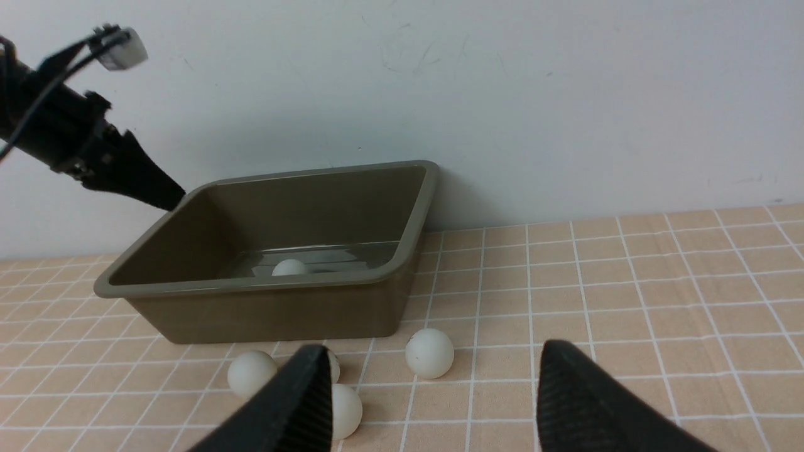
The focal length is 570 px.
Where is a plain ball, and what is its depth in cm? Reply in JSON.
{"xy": [428, 349], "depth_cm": 44.8}
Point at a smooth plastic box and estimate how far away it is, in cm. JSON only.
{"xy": [336, 218], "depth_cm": 67.2}
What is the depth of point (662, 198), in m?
0.612
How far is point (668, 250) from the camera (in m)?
0.558
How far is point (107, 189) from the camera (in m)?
0.447
